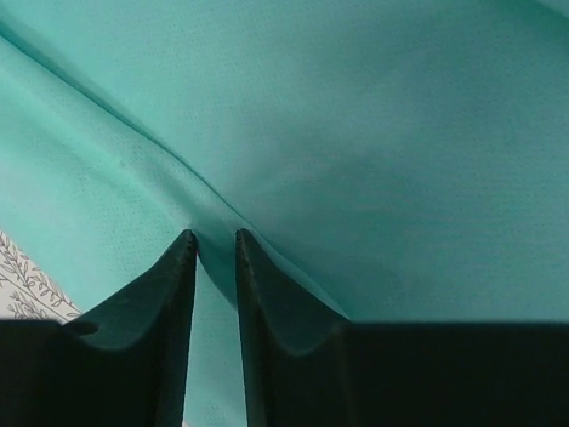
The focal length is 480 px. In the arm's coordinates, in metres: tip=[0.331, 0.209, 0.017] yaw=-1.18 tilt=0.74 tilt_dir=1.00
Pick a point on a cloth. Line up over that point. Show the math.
Cloth: pixel (358, 73)
Spot straight below the gripper: (218, 237)
Gap right in the image ~ 0.040 m
Gap up in the image ~ 0.052 m
Image right, in the arm's axes = (cos(yaw), sin(yaw)) = (cos(-1.18), sin(-1.18)) = (0.381, -0.925)
Image up, in the arm's axes = (-sin(yaw), cos(yaw)) = (0.925, 0.381)
Move = gap right * image right + gap up * image up = 0.040 * (0.381, -0.925) + 0.052 * (0.925, 0.381) = (0.063, -0.017) m
New position = tip + move = (0.331, 0.209) + (0.063, -0.017) = (0.394, 0.192) m
Length of the move = sqrt(0.063**2 + (-0.017)**2) = 0.065 m
Lined up before the move (within 0.02 m)? 0.065 >= 0.02, so no
